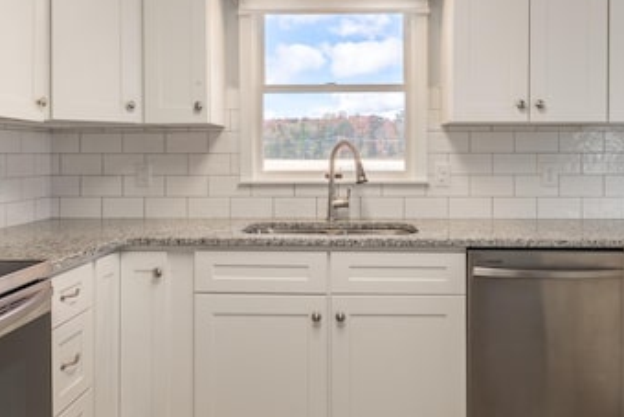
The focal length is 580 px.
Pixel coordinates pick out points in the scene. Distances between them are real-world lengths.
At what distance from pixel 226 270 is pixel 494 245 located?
1.04 m

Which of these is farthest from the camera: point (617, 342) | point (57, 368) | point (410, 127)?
point (410, 127)

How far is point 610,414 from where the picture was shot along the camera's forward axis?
88.3 inches

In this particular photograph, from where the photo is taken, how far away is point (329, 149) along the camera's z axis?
2941 mm

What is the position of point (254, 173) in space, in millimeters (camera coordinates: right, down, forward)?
(-287, -179, 2895)

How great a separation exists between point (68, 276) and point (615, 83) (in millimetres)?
2262

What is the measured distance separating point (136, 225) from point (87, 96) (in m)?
0.63

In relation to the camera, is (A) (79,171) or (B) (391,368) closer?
(B) (391,368)

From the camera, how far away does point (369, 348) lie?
2.31 meters

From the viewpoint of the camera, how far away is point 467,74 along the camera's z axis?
2.46m

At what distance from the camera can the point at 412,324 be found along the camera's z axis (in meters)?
2.29

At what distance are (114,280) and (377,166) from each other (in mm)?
1345

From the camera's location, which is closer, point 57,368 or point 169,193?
point 57,368

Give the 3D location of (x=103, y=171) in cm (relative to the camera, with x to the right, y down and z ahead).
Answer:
(-103, -19, 289)

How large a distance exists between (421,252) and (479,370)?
19.5 inches

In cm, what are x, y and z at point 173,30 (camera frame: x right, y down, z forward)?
(-61, -79, 251)

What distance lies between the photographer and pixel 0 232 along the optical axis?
241 centimetres

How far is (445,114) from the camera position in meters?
2.61

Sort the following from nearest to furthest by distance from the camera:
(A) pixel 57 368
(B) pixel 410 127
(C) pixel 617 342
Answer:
(A) pixel 57 368 < (C) pixel 617 342 < (B) pixel 410 127

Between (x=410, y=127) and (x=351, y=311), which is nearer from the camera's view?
(x=351, y=311)

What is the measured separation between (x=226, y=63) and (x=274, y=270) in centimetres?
116

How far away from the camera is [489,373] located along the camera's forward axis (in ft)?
7.42

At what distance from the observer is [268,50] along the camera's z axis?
9.56ft
